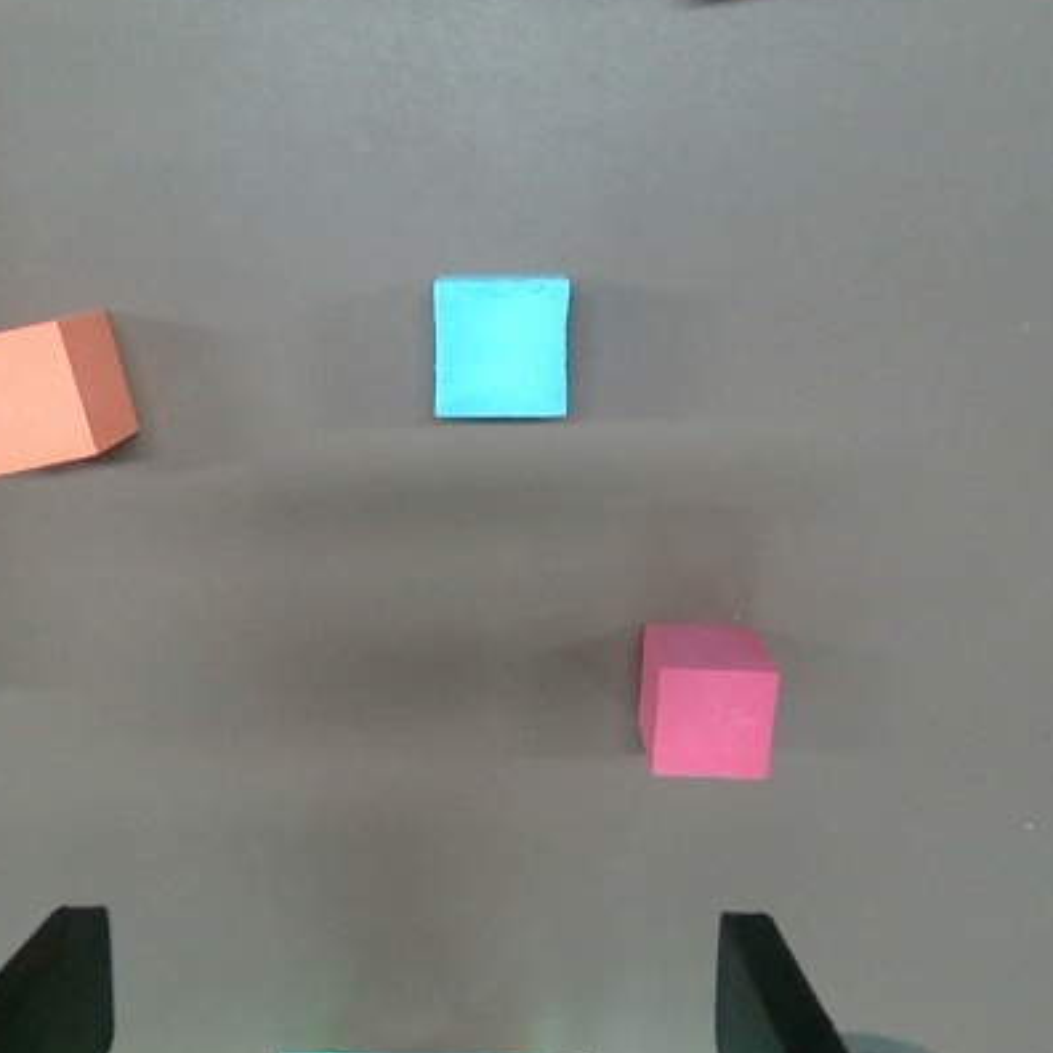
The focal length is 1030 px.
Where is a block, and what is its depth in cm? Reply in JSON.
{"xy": [35, 389], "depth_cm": 46.0}
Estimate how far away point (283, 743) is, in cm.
57.6
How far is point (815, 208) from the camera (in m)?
0.49
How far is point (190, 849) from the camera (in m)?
0.60
